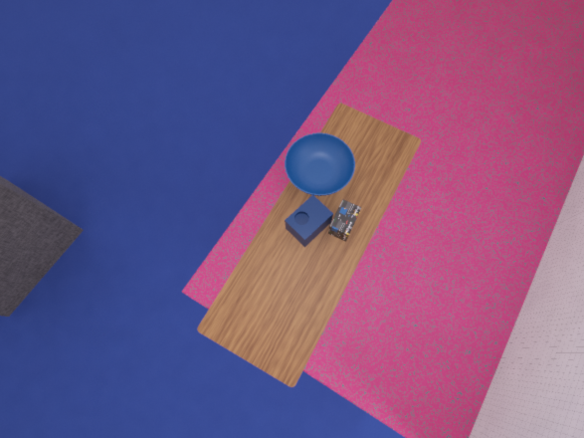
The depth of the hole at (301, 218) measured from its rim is 11 mm.
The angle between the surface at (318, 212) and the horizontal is 0°.
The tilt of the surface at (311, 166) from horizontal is 1°.
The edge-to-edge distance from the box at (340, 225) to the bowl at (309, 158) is 24 mm.
